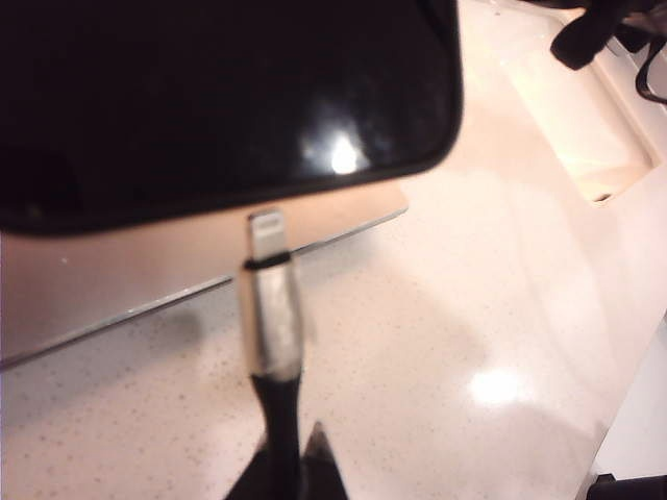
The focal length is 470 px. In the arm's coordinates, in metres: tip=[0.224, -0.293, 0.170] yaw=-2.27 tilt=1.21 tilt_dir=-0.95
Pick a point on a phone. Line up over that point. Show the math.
Phone: at (208, 94)
Going straight down, the gripper lands at: (158, 497)
Offset right in the picture ≈ -0.042 m, ignoring height (the point only appears right of the landing spot because of the viewpoint)
Offset up in the picture ≈ 0.025 m
Picture right, in the arm's axes = (cos(yaw), sin(yaw)) = (cos(-2.27), sin(-2.27)) = (-0.644, -0.765)
Picture up, in the arm's axes = (-sin(yaw), cos(yaw)) = (0.765, -0.644)
Move = offset right × picture right + offset up × picture up = -0.042 × (-0.644, -0.765) + 0.025 × (0.765, -0.644) = (0.046, 0.016) m
Target = tip + move = (0.224, -0.293) + (0.046, 0.016) = (0.270, -0.277) m
Length of the move = √(0.046² + 0.016²) = 0.049 m
Lined up before the move (within 0.02 m)? 0.049 ≥ 0.02, so no
